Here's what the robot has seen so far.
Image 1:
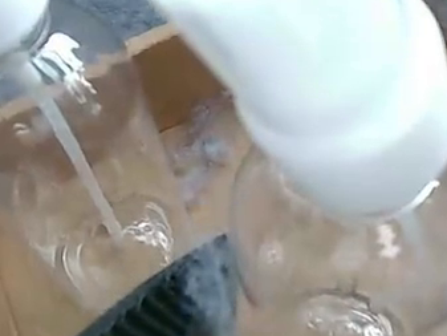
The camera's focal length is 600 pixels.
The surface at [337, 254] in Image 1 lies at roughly 9.7 centimeters from the camera.
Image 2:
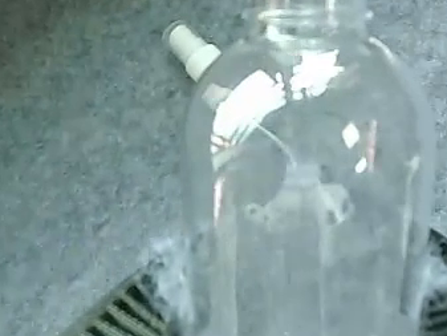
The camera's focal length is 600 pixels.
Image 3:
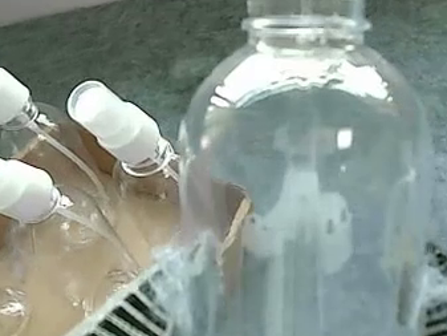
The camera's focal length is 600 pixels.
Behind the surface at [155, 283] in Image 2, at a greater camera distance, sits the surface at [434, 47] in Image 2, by 21.5 centimeters.
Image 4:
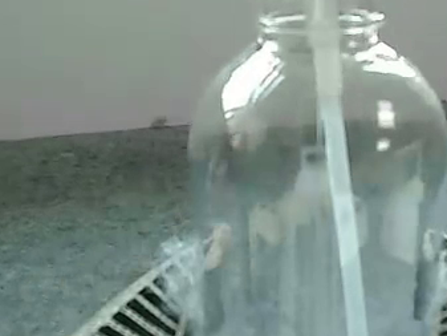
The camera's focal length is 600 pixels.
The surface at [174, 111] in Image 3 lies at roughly 41.3 centimeters from the camera.
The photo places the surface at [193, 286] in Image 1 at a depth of 11.0 centimeters.
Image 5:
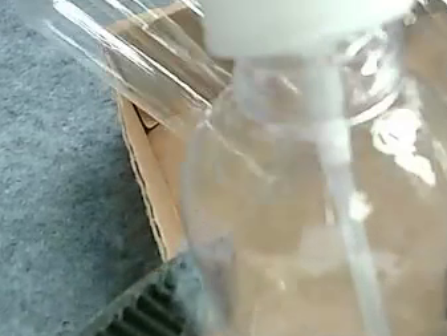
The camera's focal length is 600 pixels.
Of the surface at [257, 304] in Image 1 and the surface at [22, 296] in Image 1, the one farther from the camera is the surface at [22, 296] in Image 1.
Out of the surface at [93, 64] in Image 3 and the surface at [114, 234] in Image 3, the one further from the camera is the surface at [93, 64] in Image 3.
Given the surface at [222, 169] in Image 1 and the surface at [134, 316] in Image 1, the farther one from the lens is the surface at [222, 169] in Image 1.
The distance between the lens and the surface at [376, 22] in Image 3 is 41.9 centimeters.
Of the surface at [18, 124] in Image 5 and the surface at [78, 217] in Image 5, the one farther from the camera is the surface at [18, 124] in Image 5.
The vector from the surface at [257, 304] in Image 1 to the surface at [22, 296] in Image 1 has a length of 10.9 centimeters.
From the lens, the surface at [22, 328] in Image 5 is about 17.9 centimeters away.
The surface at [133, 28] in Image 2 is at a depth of 37.0 centimeters.
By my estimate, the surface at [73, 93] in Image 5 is 24.1 centimeters from the camera.
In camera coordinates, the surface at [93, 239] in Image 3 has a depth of 36.6 centimeters.
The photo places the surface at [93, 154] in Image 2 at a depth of 35.9 centimeters.
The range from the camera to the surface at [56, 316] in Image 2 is 34.4 centimeters.
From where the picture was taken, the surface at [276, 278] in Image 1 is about 10.2 centimeters away.
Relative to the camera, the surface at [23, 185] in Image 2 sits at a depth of 36.5 centimeters.
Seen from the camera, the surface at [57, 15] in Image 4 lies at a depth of 44.5 centimeters.
